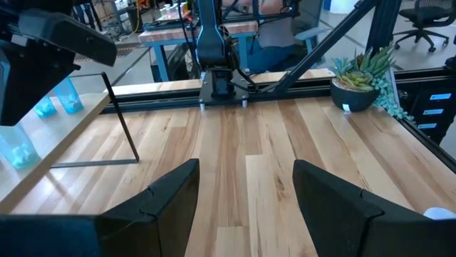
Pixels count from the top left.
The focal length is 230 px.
For a person standing where the camera is and facing the same way, which hand, right or left, is nearer to the bottle at (65, 92)?

left

Should a gripper that must stay clear of the bottle at (65, 92) avoid moving left from the potted plant, as seen by the camera?

yes

Does the potted plant appear somewhere other than right of the photo's centre?

no

Does `assert z(the potted plant) >= z(the bottle at (65, 92))` pass, with z the distance along the camera's optical axis?

yes

